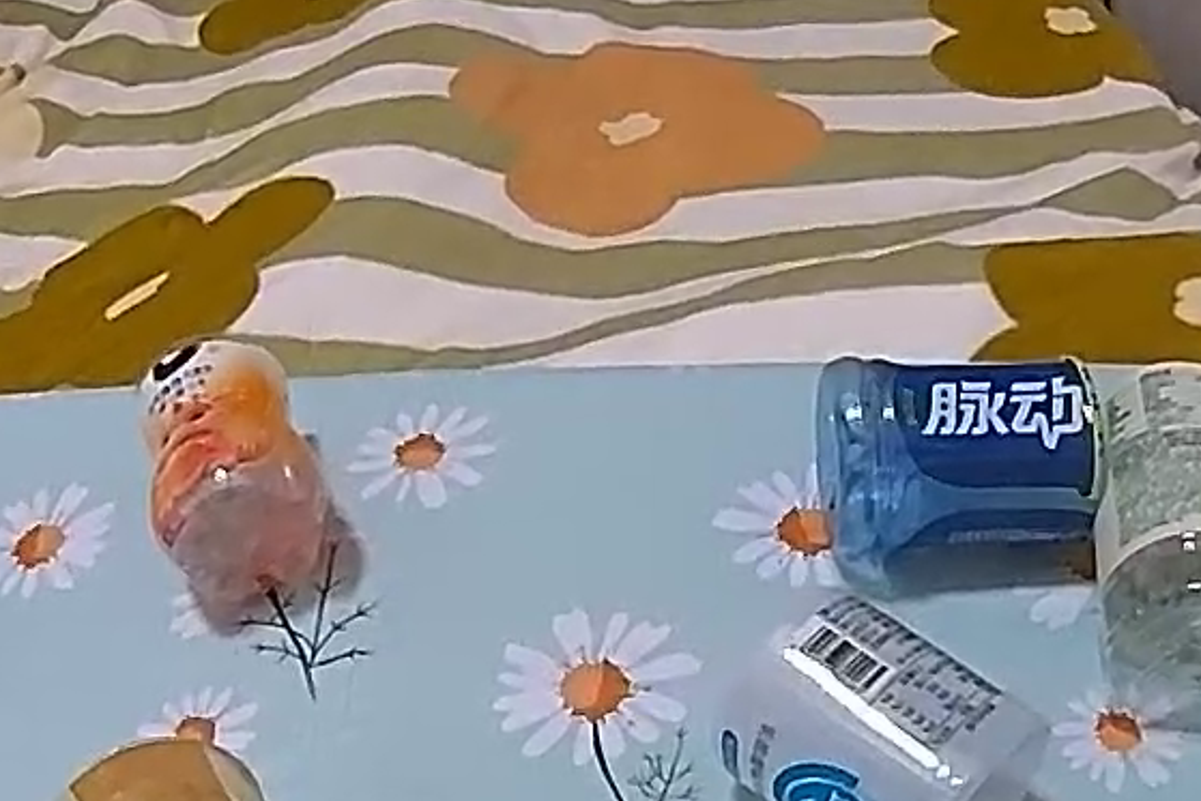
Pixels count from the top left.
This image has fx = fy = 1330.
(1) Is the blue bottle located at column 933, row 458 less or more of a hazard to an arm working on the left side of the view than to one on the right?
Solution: less
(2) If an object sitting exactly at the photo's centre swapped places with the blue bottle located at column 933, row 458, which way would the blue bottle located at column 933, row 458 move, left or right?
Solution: left
